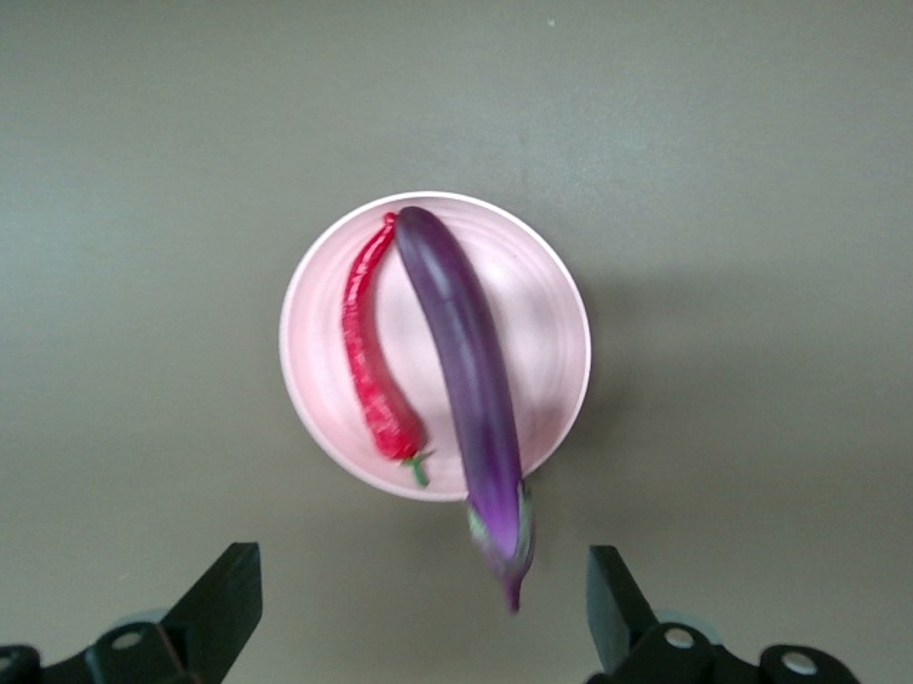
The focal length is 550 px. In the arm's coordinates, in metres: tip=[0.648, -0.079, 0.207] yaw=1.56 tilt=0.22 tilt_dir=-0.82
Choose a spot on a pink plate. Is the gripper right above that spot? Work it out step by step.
Pink plate: at (548, 322)
Where the gripper would land: (486, 392)
Gap right in the image ≈ 0.034 m
Gap up in the image ≈ 0.031 m
Image right, in the arm's axes = (cos(yaw), sin(yaw)) = (cos(1.56), sin(1.56)) = (0.011, 1.000)
Image up, in the arm's axes = (-sin(yaw), cos(yaw)) = (-1.000, 0.011)
Move = gap right × image right + gap up × image up = 0.034 × (0.011, 1.000) + 0.031 × (-1.000, 0.011) = (-0.031, 0.034) m
New position = tip + move = (0.648, -0.079) + (-0.031, 0.034) = (0.617, -0.045) m
Length of the move = √((-0.031)² + 0.034²) = 0.046 m
Lined up (within 0.02 m)? 0.046 ≥ 0.02, so no
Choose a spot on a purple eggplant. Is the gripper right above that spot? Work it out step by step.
Purple eggplant: at (462, 355)
Where the gripper would land: (486, 392)
Gap right in the image ≈ -0.014 m
Gap up in the image ≈ 0.020 m
Image right, in the arm's axes = (cos(yaw), sin(yaw)) = (cos(1.56), sin(1.56)) = (0.011, 1.000)
Image up, in the arm's axes = (-sin(yaw), cos(yaw)) = (-1.000, 0.011)
Move = gap right × image right + gap up × image up = -0.014 × (0.011, 1.000) + 0.020 × (-1.000, 0.011) = (-0.020, -0.014) m
New position = tip + move = (0.648, -0.079) + (-0.020, -0.014) = (0.628, -0.093) m
Length of the move = √((-0.020)² + (-0.014)²) = 0.024 m
Lined up (within 0.02 m)? 0.024 ≥ 0.02, so no
